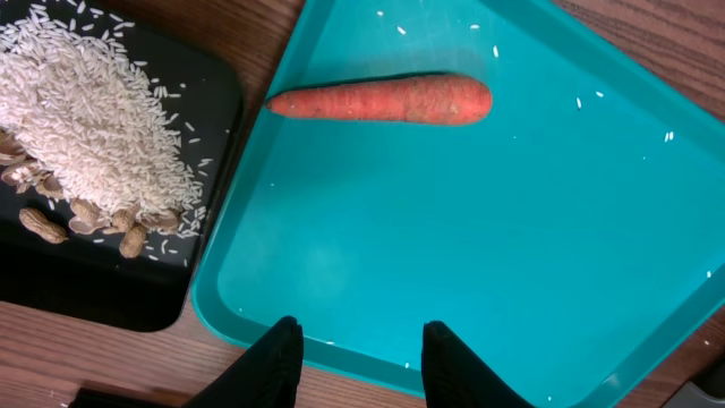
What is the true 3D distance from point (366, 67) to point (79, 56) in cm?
15.7
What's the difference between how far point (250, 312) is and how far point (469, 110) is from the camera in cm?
7.9
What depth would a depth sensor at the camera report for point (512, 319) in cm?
31.9
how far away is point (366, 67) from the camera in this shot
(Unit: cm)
21.9
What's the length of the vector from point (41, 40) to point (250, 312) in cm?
21.3
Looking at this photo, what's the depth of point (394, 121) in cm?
23.5
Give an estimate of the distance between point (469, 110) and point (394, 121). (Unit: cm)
4.8
